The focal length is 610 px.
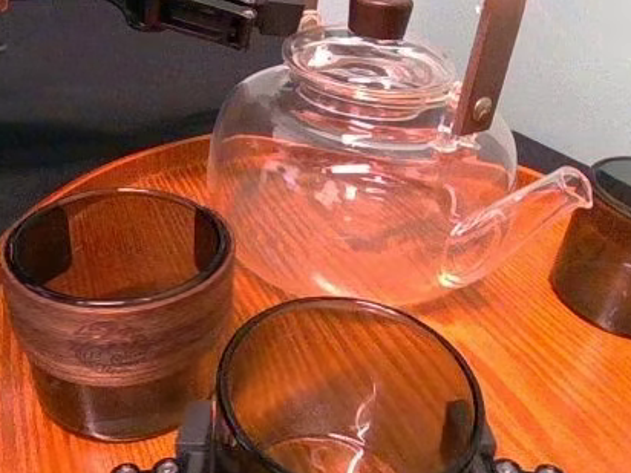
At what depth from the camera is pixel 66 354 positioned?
167 millimetres

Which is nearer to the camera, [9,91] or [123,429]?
[123,429]

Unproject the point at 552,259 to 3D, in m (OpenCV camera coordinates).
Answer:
(0.125, 0.012, 0.318)

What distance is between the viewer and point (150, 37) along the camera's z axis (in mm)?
591

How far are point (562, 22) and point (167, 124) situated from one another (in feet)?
0.981

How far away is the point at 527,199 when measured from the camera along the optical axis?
0.719 ft

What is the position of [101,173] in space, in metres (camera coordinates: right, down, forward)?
(-0.114, -0.034, 0.321)

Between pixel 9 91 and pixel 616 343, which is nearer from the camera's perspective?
pixel 616 343

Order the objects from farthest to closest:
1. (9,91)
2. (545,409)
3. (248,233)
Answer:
(9,91)
(248,233)
(545,409)

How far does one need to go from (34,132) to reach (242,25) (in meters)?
0.202

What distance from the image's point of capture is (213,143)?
10.75 inches

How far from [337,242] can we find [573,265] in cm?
11.8

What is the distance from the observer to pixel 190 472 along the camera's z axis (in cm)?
15.2

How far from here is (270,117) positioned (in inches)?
9.84

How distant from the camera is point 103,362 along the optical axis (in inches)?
6.63

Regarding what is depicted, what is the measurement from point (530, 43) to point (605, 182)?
23.5 centimetres

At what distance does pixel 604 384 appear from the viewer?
243 millimetres
